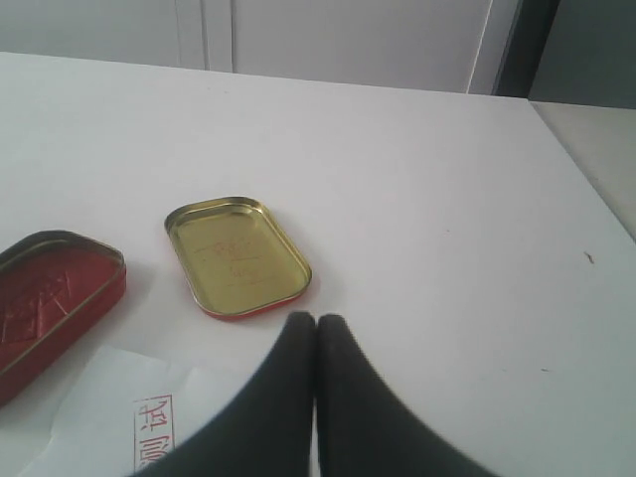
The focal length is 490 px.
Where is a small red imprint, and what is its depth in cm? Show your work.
Position in the image: (152, 432)
Opposite edges: (133, 432), (173, 432)
Size in the image = 173 - 133 = 40 px
Actual size ≈ 2.2 cm
Distance from the camera = focal length · actual size / size in the image = 490 · 2.2 / 40 = 26.9 cm
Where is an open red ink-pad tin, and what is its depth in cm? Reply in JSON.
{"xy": [50, 299], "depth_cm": 33.6}
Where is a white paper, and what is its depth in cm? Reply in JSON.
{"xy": [100, 407], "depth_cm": 28.8}
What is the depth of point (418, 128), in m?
0.619
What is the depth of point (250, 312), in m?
0.345
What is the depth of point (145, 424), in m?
0.280
